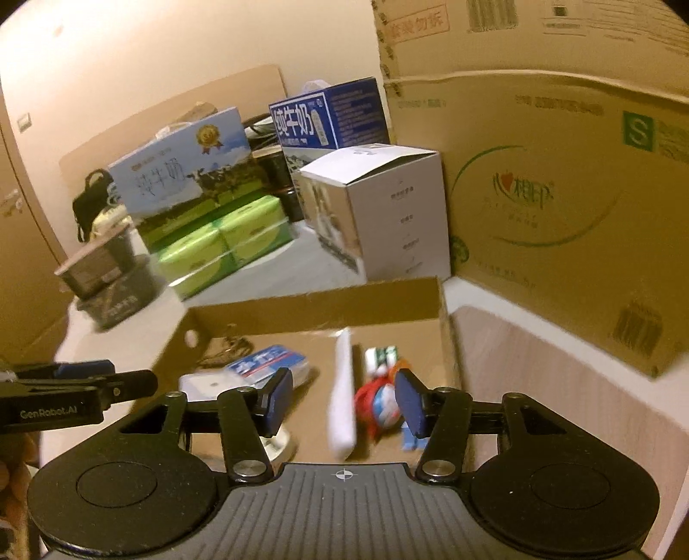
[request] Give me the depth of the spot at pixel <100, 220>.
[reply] About 937 millimetres.
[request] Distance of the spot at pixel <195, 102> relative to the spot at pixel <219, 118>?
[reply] About 1183 millimetres.
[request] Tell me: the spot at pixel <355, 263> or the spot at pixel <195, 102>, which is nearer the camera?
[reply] The spot at pixel <355, 263>.
